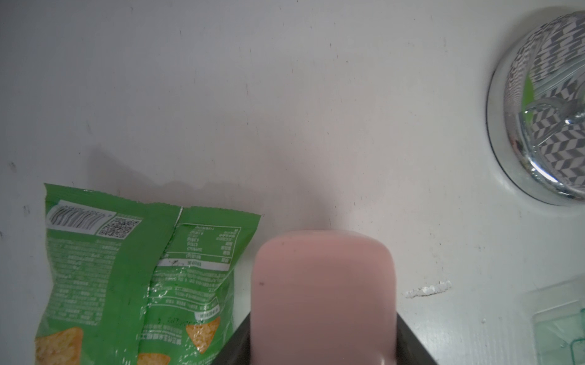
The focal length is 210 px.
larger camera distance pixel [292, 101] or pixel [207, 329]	pixel [292, 101]
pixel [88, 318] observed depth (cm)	12.1
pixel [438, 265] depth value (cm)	16.5
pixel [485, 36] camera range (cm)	17.9
